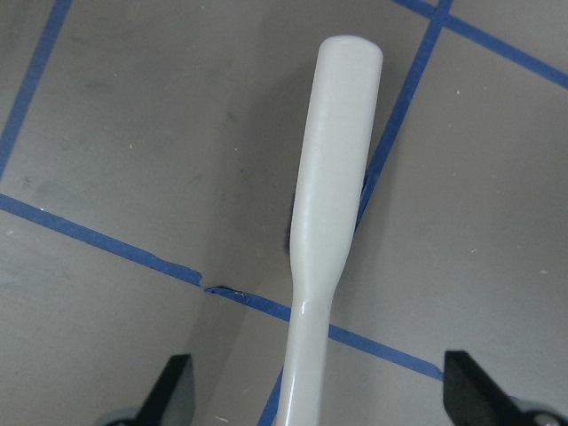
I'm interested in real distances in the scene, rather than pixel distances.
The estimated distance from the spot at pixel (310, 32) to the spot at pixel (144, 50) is 11.2 centimetres.
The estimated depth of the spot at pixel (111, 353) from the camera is 29.0 centimetres.
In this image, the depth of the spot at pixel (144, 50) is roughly 27.4 centimetres.
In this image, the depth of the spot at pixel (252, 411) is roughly 30.2 centimetres.
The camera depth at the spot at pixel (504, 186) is 30.3 centimetres.
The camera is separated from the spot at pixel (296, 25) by 28.1 centimetres.
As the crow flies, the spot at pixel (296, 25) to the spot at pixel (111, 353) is 26.2 centimetres.
